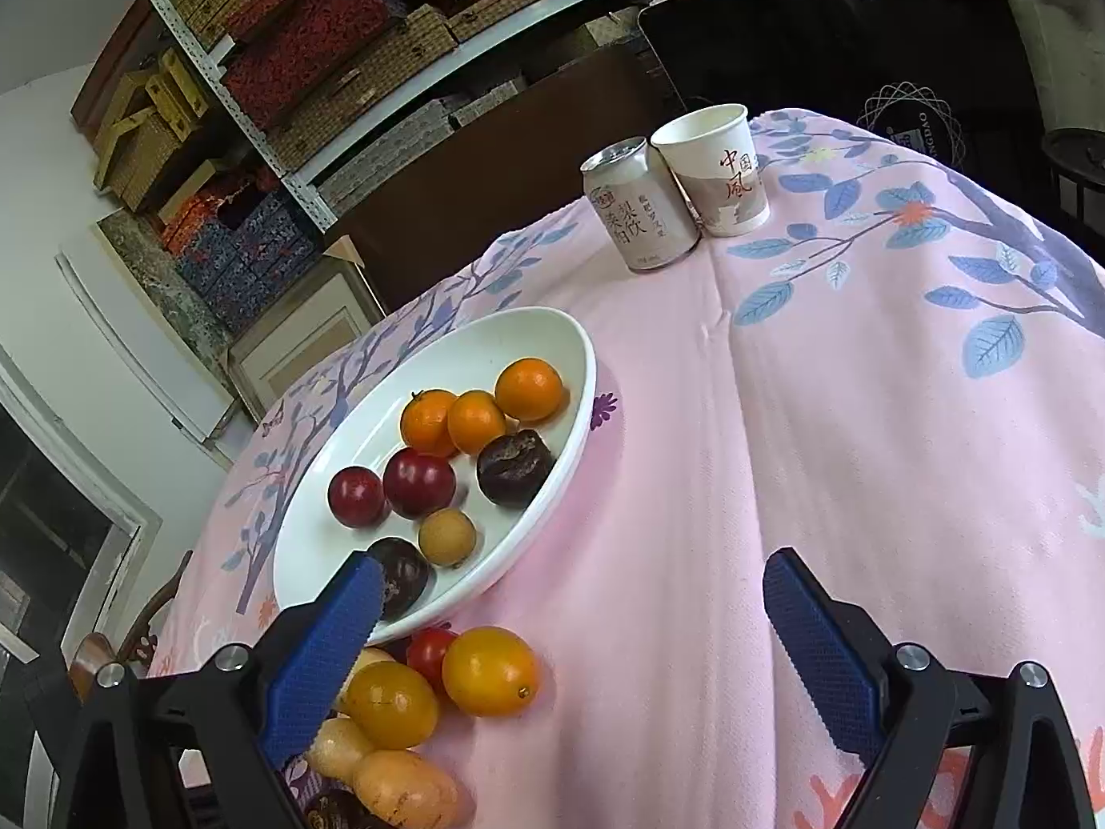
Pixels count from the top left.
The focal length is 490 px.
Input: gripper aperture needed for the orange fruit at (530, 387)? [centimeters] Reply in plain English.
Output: Around 3.8 cm, I'd say.
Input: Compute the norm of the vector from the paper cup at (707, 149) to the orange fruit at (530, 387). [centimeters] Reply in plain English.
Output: The distance is about 19.4 cm.
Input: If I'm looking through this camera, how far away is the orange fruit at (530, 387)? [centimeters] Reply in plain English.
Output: It's roughly 26.8 cm from the lens.
